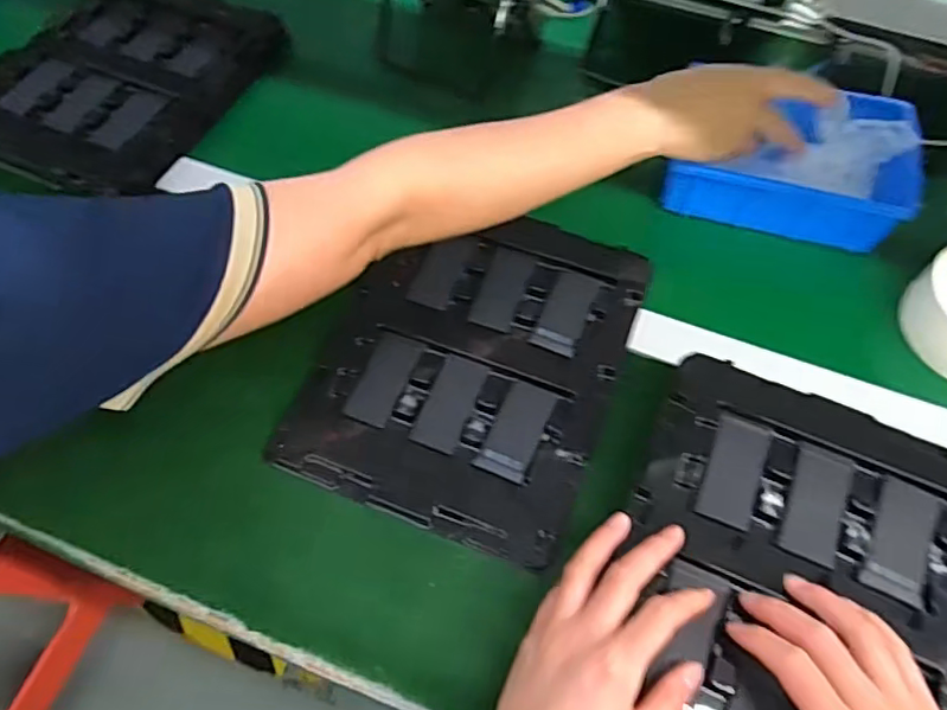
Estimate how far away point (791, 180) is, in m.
0.575
